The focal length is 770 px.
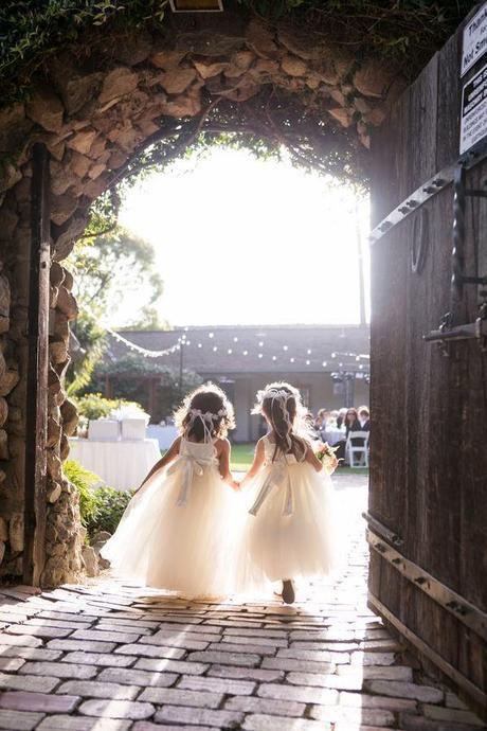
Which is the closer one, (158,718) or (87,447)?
(158,718)

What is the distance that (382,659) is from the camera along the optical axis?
11.1ft

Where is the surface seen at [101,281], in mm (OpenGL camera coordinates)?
(-5430, 3210, -29250)

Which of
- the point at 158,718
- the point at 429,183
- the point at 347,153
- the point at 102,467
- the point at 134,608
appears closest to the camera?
the point at 158,718

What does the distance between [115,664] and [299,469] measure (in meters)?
2.09

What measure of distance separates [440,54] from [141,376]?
949 inches

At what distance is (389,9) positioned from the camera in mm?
3822

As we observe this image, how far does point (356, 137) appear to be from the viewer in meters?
4.86

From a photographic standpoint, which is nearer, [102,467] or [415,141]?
[415,141]

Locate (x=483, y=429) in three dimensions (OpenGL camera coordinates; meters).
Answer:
(0.84, -0.22, -2.67)

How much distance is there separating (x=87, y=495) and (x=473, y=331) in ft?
15.8

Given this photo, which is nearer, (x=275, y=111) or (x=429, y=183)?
(x=429, y=183)

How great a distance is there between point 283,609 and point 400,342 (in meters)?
1.82

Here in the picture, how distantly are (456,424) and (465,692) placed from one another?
981 mm

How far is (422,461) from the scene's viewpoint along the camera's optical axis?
334 centimetres

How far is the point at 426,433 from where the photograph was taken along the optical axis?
330 centimetres

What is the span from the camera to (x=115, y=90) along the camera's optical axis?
14.9ft

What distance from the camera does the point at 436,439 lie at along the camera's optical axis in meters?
3.16

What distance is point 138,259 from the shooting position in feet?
100

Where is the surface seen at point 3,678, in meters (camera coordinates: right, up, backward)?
(-0.97, -1.26, -3.09)

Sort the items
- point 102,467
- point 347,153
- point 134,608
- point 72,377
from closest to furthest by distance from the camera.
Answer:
point 134,608, point 347,153, point 102,467, point 72,377

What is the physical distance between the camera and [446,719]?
2693 mm

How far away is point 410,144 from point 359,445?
14052 millimetres
